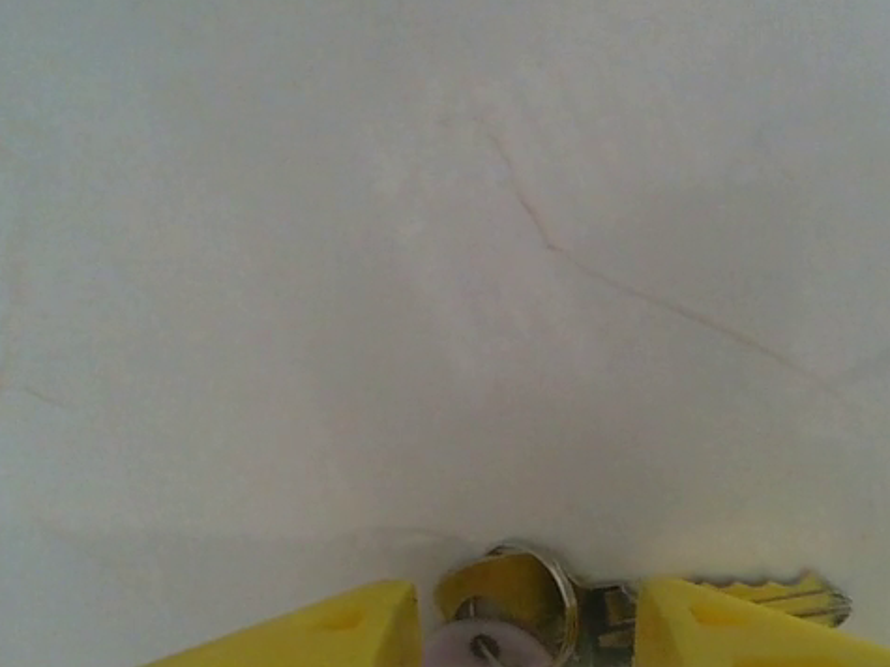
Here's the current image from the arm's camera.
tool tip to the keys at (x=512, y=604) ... 0.6 cm
